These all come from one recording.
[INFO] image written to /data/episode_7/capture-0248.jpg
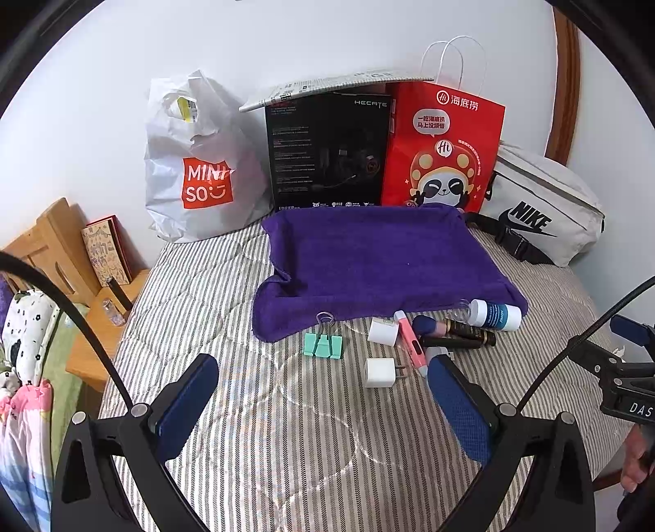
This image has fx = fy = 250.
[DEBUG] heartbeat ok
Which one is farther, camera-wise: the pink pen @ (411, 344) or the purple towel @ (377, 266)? The purple towel lies farther out.
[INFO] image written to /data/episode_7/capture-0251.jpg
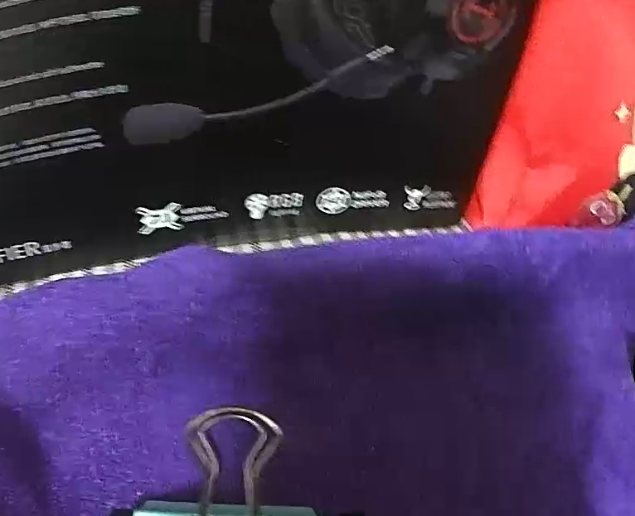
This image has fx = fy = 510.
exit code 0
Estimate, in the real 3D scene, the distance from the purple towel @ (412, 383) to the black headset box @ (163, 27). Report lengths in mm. Roughly 124 millimetres.
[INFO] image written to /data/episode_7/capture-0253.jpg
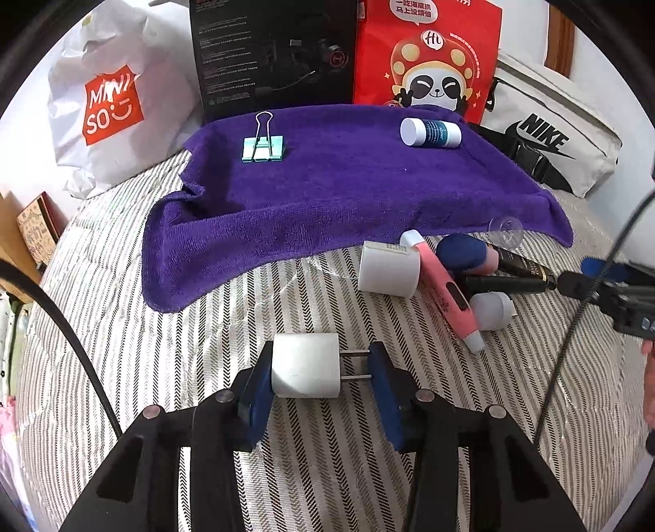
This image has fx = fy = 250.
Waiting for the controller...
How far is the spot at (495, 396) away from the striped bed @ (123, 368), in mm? Approximately 224 millimetres.
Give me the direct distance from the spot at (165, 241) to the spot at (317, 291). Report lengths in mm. Just about 97 millimetres.
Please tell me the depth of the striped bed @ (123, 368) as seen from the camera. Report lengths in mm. It's roughly 114 millimetres from the lens.
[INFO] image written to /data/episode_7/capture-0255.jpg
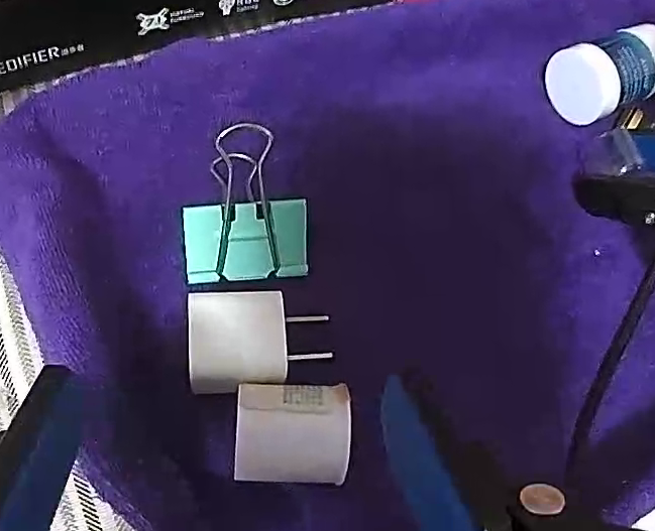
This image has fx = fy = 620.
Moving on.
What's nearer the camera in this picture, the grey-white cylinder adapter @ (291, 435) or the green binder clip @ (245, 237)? The grey-white cylinder adapter.
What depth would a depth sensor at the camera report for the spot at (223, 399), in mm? Close to 189 millimetres.
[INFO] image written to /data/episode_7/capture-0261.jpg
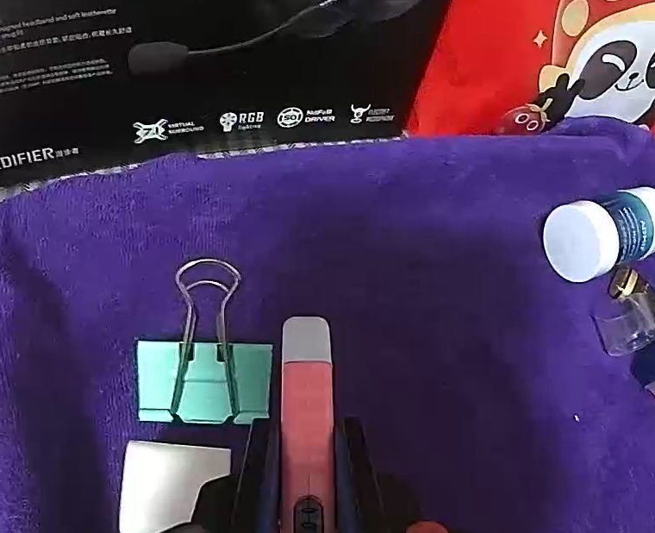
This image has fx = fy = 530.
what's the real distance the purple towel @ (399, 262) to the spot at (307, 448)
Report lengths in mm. It comes to 115 millimetres.
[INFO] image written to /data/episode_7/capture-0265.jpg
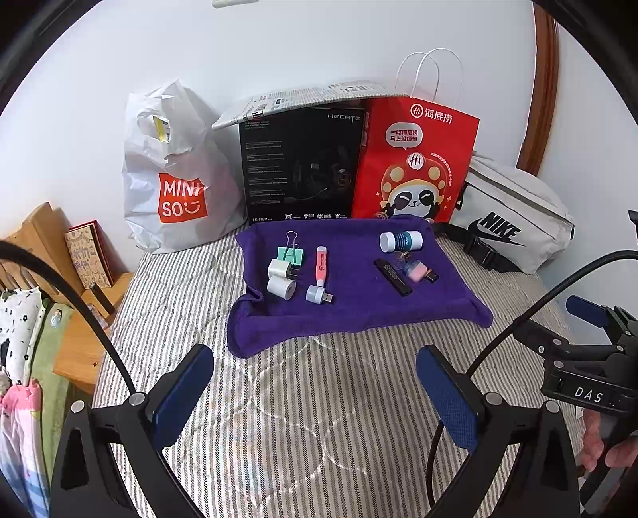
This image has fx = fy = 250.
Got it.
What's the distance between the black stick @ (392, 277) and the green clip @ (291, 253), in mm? Straight line: 167 millimetres.
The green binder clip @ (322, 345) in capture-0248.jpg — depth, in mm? About 272 millimetres.
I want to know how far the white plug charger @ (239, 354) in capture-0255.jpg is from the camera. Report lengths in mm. It's 173 millimetres away.
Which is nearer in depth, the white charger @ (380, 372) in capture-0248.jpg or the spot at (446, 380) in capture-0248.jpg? I'd say the spot at (446, 380) in capture-0248.jpg.
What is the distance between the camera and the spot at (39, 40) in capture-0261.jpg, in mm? I'd estimate 157 millimetres.
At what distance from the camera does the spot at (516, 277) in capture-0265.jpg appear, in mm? Looks like 410 millimetres.
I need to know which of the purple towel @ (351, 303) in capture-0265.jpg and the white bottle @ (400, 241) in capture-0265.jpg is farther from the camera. The white bottle, I'd say.
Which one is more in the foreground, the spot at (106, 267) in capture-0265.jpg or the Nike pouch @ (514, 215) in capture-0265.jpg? The Nike pouch @ (514, 215) in capture-0265.jpg.
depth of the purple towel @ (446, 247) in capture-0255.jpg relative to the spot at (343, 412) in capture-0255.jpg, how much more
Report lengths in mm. The purple towel @ (446, 247) in capture-0255.jpg sits 62 millimetres further back.
